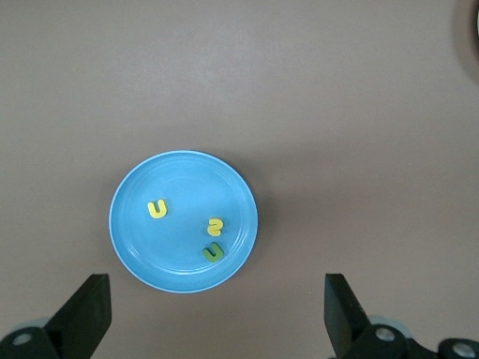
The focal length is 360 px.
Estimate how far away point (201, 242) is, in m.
0.510
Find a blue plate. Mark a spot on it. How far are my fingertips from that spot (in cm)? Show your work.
Where the fingertips would meet: at (219, 281), depth ≈ 16.4 cm
Blue plate: at (160, 249), depth ≈ 50.7 cm
Forward = object depth - fingertip depth = 50.7 - 16.4 = 34.3 cm
Right of the fingertips ≈ -10.3 cm
Down from the fingertips ≈ 8.6 cm
Distance = sqrt(forward^2 + right^2 + down^2) = sqrt(34.3^2 + (-10.3)^2 + 8.6^2) = 36.8 cm
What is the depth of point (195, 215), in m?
0.507
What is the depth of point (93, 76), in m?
0.483
